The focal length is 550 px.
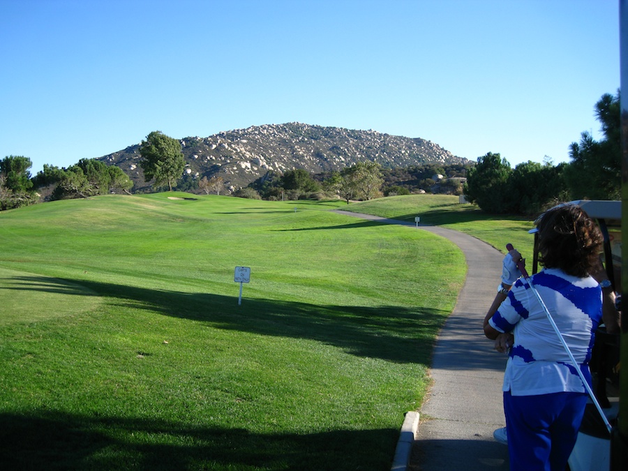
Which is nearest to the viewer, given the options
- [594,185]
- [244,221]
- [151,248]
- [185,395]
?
[185,395]

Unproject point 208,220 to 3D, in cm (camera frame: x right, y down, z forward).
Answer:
(-1045, -146, 5512)

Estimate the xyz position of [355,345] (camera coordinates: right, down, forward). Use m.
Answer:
(0.76, 2.02, 10.16)

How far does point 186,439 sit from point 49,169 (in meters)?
80.2

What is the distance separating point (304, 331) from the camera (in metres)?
11.1

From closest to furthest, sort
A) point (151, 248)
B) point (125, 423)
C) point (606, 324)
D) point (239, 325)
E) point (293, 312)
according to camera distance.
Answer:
point (606, 324) → point (125, 423) → point (239, 325) → point (293, 312) → point (151, 248)

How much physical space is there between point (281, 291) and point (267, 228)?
31.4m

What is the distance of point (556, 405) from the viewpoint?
3.08 metres

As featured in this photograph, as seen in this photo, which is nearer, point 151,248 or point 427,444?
point 427,444

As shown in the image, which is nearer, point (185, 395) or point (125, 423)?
point (125, 423)

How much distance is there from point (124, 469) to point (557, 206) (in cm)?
355

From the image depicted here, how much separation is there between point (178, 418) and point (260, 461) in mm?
1137

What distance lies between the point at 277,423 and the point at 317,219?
53.4m

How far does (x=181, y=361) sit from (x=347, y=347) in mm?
3559

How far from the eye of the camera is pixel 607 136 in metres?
18.8

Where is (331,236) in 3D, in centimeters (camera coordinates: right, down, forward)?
(134, 5, 4328)

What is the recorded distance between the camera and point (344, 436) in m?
5.28

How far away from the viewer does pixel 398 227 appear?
5100 cm

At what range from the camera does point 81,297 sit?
35.7 ft

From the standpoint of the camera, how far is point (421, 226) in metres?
54.1

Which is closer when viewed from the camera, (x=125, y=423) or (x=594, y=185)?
(x=125, y=423)

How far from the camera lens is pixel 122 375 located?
6242mm

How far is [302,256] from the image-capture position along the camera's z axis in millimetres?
33156
